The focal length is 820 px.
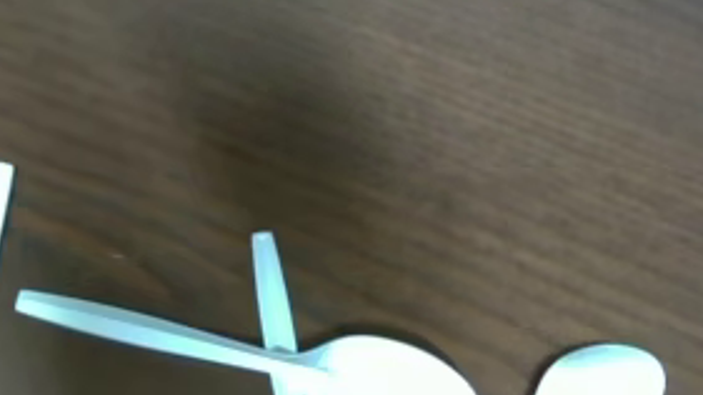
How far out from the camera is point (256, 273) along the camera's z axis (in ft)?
1.004

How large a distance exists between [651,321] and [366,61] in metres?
0.157

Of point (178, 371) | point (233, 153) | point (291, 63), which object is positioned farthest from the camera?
point (291, 63)

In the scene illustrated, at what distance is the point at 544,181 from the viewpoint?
0.361 meters

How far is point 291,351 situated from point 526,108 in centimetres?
15.3

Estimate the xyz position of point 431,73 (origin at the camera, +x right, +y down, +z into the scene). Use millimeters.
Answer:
(32, -52, 367)

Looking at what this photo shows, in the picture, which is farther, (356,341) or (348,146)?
(348,146)

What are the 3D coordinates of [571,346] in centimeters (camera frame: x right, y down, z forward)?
(8.4, 5.9, 33.4)

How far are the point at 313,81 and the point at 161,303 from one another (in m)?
0.116

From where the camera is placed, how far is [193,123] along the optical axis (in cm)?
32.5

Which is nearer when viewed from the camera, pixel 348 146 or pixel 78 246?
pixel 78 246

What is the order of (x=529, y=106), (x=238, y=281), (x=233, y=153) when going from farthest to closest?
(x=529, y=106), (x=233, y=153), (x=238, y=281)

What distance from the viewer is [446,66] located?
1.216ft

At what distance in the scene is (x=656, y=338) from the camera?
1.138 feet

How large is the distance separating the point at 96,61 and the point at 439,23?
0.150 meters

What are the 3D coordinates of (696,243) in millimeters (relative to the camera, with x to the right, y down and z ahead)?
(141, 21, 371)

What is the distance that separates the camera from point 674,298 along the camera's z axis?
1.170 feet

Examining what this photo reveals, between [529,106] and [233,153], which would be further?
[529,106]

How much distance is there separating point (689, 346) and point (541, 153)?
97 millimetres

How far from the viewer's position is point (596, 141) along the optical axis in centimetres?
37.7

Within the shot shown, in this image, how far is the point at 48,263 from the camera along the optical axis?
11.25 inches

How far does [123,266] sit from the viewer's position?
29.4cm

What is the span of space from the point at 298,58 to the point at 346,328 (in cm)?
11.7
